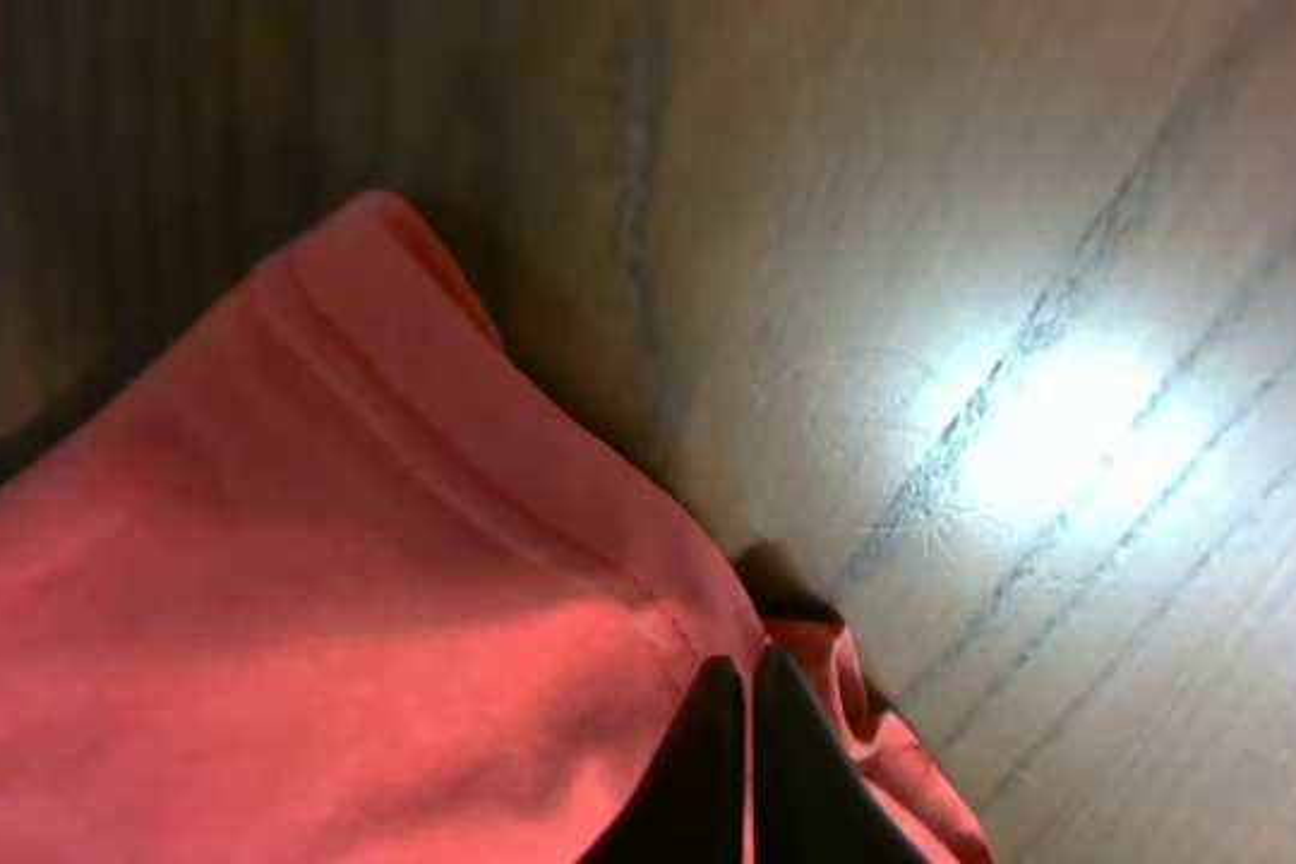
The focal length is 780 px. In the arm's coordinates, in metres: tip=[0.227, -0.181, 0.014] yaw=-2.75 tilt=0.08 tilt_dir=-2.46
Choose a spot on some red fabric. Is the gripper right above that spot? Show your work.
Red fabric: at (356, 608)
Spot straight below the gripper: (730, 614)
Error right in the image ≈ -0.051 m
Error up in the image ≈ 0.005 m
Image right, in the arm's axes = (cos(yaw), sin(yaw)) = (cos(-2.75), sin(-2.75)) = (-0.924, -0.382)
Image up, in the arm's axes = (-sin(yaw), cos(yaw)) = (0.382, -0.924)
Move = error right × image right + error up × image up = -0.051 × (-0.924, -0.382) + 0.005 × (0.382, -0.924) = (0.049, 0.015) m
New position = tip + move = (0.227, -0.181) + (0.049, 0.015) = (0.276, -0.166) m
Length of the move = √(0.049² + 0.015²) = 0.051 m
Lined up (within 0.02 m)? 0.051 ≥ 0.02, so no
